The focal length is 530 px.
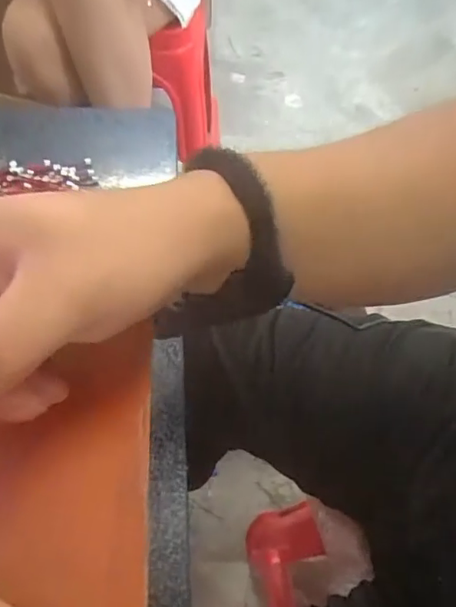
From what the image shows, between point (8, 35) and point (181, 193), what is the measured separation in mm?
710

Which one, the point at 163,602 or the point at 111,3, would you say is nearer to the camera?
the point at 163,602

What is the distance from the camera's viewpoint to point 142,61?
92.5 cm

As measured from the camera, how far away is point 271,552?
0.83m

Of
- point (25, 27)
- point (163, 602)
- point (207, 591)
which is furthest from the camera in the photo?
point (207, 591)

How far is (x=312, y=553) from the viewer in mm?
664

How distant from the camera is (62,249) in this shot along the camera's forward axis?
0.578 feet

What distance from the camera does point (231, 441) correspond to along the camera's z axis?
60.9 centimetres

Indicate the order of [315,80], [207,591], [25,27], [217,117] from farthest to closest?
[315,80]
[217,117]
[207,591]
[25,27]

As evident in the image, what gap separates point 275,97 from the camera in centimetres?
154.0

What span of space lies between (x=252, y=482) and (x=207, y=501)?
0.09 metres

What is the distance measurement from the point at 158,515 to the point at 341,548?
0.32 m

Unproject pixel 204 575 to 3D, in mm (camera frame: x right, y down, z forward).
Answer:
(-41, 484, 902)

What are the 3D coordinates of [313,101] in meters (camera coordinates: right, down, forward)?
(0.231, -0.543, 1.533)

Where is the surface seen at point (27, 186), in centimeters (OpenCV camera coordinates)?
(-16.1, -9.2, 43.3)

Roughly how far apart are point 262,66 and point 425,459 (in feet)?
4.61

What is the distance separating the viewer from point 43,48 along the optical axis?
2.606 feet

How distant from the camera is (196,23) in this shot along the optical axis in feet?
3.29

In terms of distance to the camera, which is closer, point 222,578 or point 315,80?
point 222,578

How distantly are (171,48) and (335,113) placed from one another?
2.127 ft

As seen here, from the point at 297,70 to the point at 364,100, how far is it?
215mm

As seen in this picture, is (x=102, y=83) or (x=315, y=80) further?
(x=315, y=80)

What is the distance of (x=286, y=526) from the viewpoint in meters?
0.80
